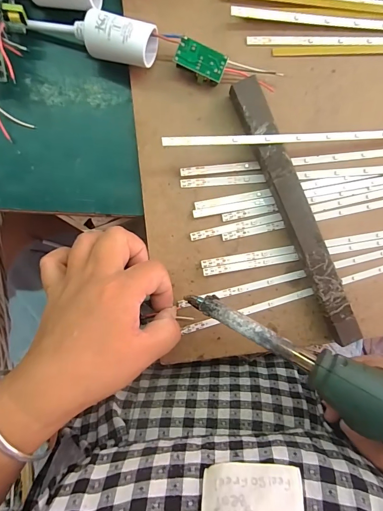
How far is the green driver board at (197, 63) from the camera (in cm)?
24.0
